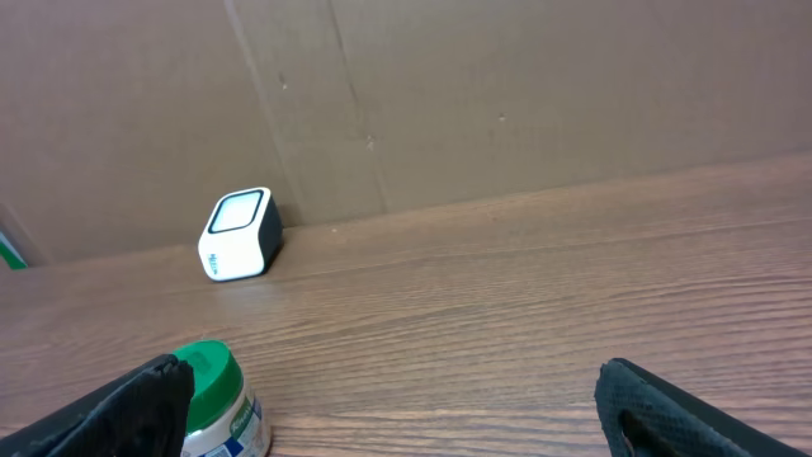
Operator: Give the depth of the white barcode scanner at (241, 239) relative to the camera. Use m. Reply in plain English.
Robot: The white barcode scanner at (241, 239) sits about 0.55 m away.
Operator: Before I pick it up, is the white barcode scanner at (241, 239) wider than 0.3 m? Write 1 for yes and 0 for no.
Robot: 0
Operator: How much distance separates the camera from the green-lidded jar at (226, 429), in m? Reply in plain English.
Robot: Close to 0.26 m.
